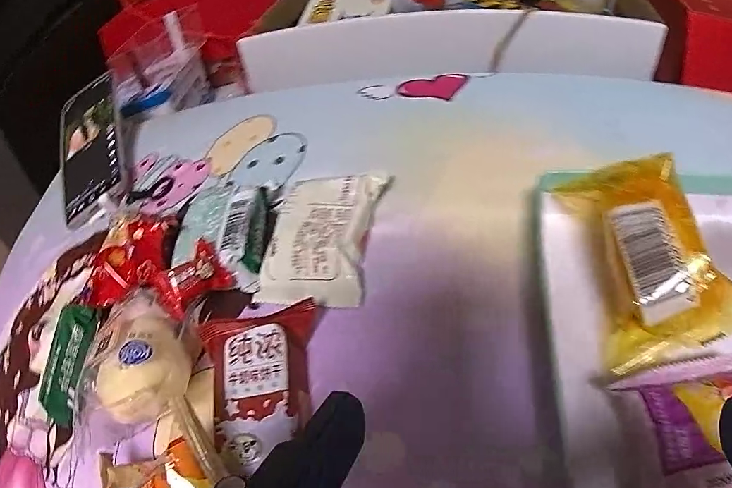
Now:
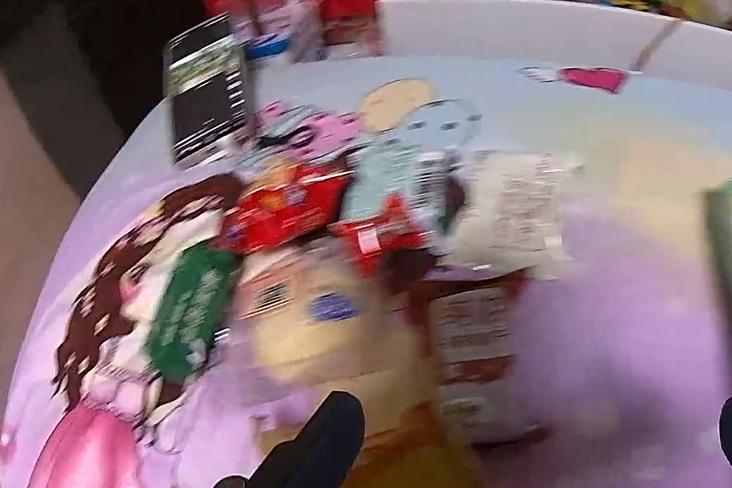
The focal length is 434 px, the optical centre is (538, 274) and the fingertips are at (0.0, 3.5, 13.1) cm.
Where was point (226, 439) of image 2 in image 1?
[95, 475]
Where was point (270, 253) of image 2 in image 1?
[117, 305]
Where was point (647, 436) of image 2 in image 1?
[439, 470]
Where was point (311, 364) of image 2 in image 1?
[128, 405]
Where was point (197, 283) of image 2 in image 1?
[68, 338]
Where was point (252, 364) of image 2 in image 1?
[99, 407]
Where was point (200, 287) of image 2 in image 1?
[69, 341]
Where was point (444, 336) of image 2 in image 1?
[232, 373]
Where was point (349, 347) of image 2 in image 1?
[150, 388]
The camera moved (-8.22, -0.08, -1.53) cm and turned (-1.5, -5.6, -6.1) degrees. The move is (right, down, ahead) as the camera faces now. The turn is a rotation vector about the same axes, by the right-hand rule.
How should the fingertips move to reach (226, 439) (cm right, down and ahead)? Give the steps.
In image 1: (95, 475)
Lens distortion: too large to triangulate
Depth by eye: about 16.2 cm
Right of the camera: about -15.5 cm
Down from the camera: about 8.1 cm
Offset = (right, down, depth) - fingertips = (-15.5, 8.1, 16.2) - (0.0, 3.5, 13.1) = (-15.5, 4.6, 3.1) cm
Between the fingers? no
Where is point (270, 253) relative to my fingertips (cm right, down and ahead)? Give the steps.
In image 1: (117, 305)
Lens distortion: too large to triangulate
Depth by eye: about 20.7 cm
Right of the camera: about -14.8 cm
Down from the camera: about -1.2 cm
Offset = (right, down, depth) - fingertips = (-14.8, -1.2, 20.7) - (0.0, 3.5, 13.1) = (-14.8, -4.7, 7.6) cm
Between the fingers? no
